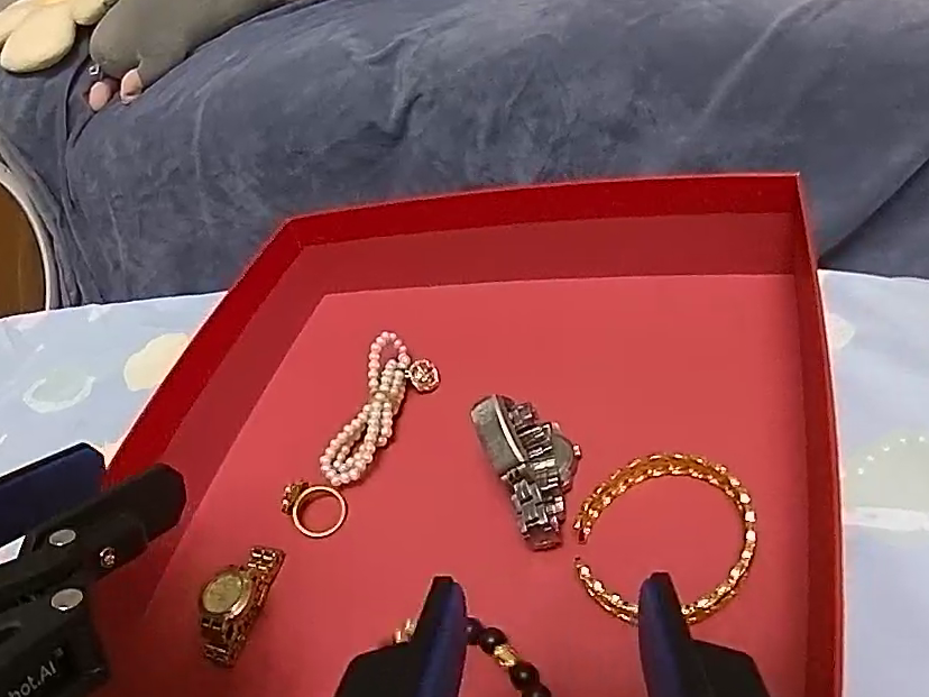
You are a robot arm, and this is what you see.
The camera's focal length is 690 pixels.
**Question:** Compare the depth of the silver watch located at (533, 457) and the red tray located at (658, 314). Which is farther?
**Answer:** the red tray

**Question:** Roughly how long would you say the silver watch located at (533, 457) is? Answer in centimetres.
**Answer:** 4.4 centimetres

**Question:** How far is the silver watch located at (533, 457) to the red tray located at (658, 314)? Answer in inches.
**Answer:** 3.6 inches

